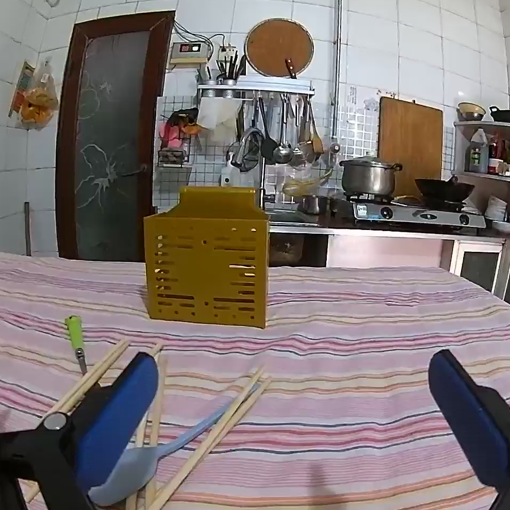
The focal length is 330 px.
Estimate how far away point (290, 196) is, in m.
1.672
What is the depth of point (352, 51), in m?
1.585
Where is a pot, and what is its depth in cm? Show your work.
Location: (365, 174)
Edges: (342, 174), (395, 177)
Apparent span = √((395 − 342)² + (177 − 174)²) = 53 px
Real span ≈ 23.9 cm
Distance = focal length × real span / apparent span = 330 × 23.9 / 53 = 148.8 cm
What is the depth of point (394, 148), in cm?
173.6
